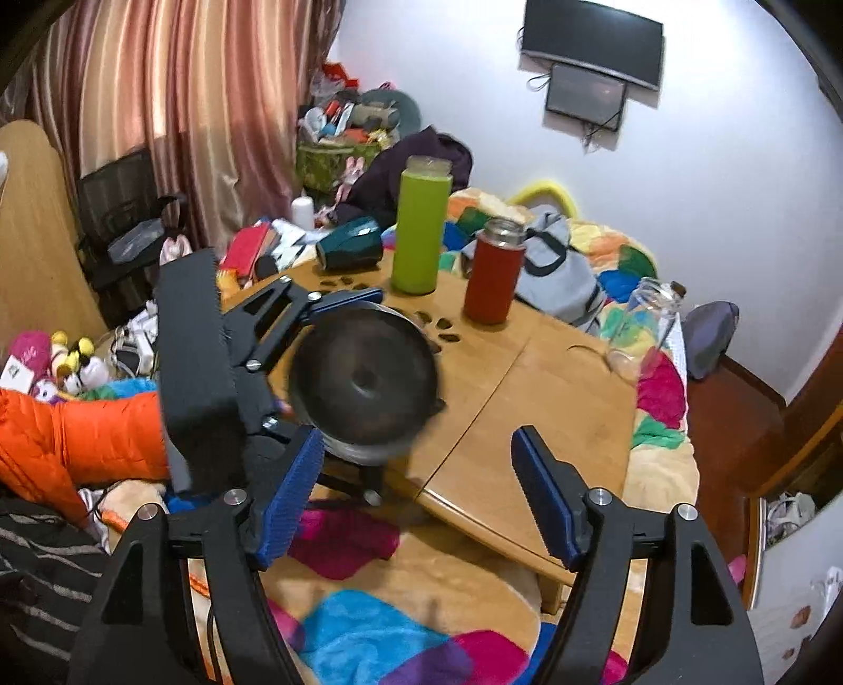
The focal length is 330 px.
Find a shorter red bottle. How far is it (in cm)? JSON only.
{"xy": [499, 255], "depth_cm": 34.8}
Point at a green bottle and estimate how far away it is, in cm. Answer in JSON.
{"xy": [425, 179], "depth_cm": 34.6}
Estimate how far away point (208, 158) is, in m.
1.296
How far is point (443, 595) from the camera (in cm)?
19.4
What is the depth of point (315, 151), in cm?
168.5
